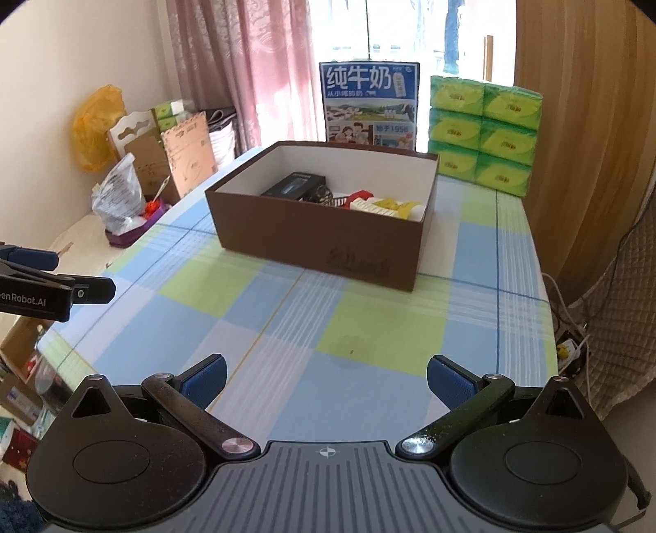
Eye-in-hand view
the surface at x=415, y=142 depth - 25.6 inches
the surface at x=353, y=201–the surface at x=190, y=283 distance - 12.5 inches
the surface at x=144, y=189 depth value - 47.8 inches
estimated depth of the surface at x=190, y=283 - 18.1 inches
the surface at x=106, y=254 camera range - 40.0 inches
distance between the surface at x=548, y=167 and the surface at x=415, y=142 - 15.0 inches
